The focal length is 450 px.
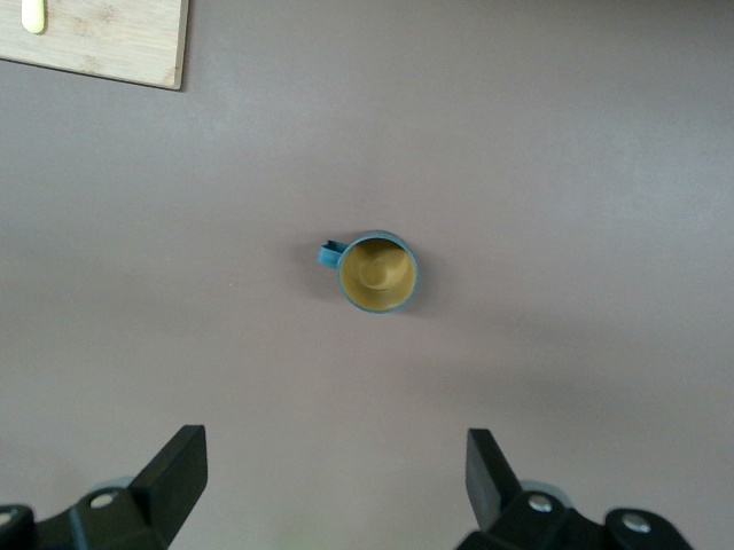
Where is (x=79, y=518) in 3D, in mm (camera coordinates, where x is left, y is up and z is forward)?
(67, -56, 102)

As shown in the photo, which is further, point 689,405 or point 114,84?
point 689,405

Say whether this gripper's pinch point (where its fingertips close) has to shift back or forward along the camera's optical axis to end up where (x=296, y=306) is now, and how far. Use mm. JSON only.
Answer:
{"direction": "forward", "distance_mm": 402}

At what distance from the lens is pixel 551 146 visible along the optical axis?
518 millimetres

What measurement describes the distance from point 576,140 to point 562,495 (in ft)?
1.542

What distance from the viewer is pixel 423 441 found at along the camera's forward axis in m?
0.597

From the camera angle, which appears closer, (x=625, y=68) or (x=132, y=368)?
(x=625, y=68)

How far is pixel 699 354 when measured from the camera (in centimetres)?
56.1

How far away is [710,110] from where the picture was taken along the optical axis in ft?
1.656

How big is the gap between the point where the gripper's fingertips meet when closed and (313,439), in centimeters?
47.1

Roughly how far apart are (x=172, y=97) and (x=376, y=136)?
246mm

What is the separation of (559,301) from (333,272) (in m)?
0.285

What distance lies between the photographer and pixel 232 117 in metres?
0.524

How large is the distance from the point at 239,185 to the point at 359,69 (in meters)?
0.197

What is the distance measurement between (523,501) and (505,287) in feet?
1.533

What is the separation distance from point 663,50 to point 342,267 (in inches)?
17.13

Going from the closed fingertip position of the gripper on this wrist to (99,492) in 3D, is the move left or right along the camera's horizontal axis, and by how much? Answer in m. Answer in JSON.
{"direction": "left", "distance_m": 0.061}

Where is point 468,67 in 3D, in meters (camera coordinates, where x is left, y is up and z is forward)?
(-0.113, 0.240, 0.504)

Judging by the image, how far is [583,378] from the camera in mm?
572

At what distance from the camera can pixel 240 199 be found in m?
0.542

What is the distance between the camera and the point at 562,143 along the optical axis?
0.517 m

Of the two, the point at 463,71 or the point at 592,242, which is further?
the point at 592,242

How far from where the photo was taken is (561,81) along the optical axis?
50.4cm

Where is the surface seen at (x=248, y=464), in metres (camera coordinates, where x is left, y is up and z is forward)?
(0.168, -0.261, 0.612)

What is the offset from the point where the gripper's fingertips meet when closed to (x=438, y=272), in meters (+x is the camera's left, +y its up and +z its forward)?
(-0.096, 0.066, 0.388)
